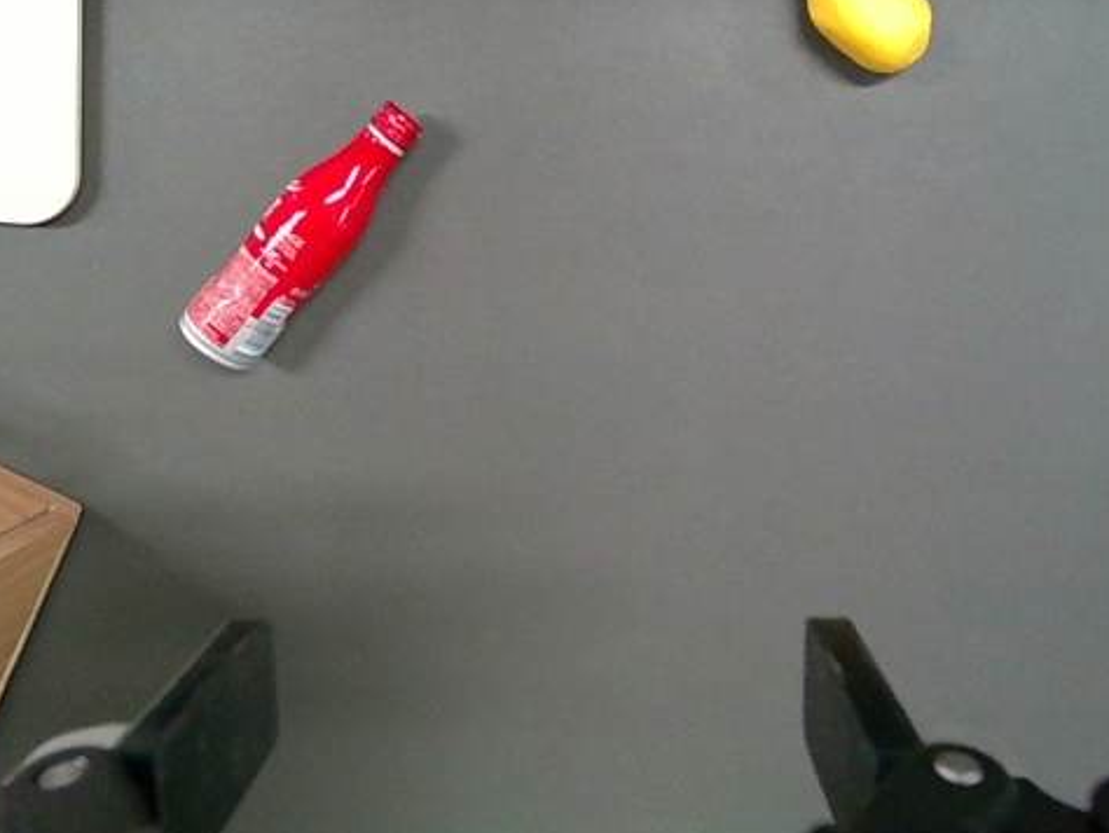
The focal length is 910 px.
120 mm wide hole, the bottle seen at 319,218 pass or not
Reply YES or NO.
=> YES.
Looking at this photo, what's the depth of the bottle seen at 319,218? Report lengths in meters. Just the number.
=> 0.525
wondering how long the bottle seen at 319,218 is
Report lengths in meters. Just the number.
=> 0.187
